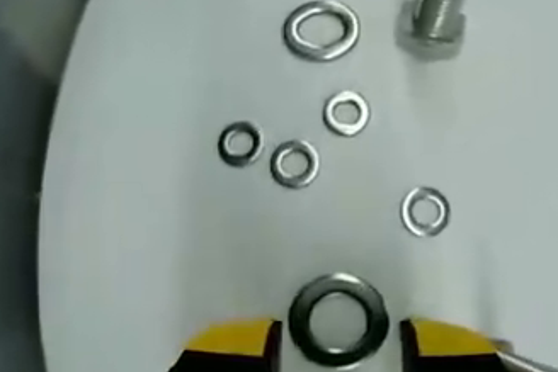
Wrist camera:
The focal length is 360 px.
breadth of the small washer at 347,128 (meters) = 0.019
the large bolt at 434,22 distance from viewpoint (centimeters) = 13.4
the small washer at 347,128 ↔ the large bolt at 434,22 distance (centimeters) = 5.7
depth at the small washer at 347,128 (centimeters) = 14.5
